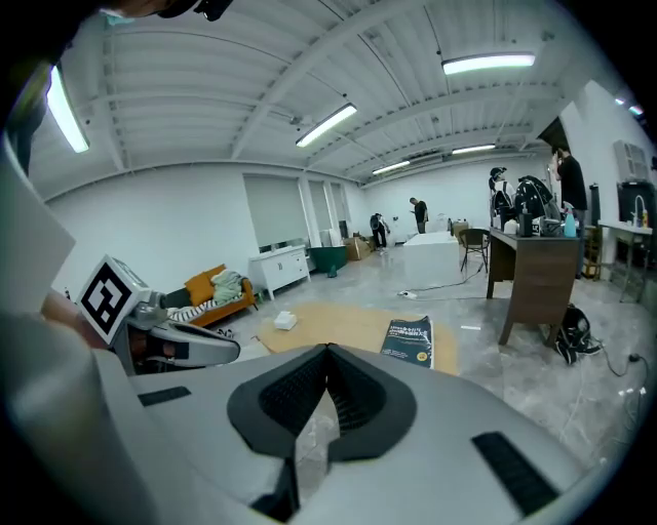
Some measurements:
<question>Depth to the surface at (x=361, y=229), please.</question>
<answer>566.6 centimeters</answer>
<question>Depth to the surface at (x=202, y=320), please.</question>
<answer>160.3 centimeters</answer>
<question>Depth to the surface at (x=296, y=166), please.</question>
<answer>329.2 centimeters</answer>
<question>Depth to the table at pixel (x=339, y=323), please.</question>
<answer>79.4 centimeters</answer>
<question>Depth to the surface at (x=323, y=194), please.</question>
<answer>448.1 centimeters</answer>
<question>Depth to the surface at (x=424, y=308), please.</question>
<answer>145.7 centimeters</answer>
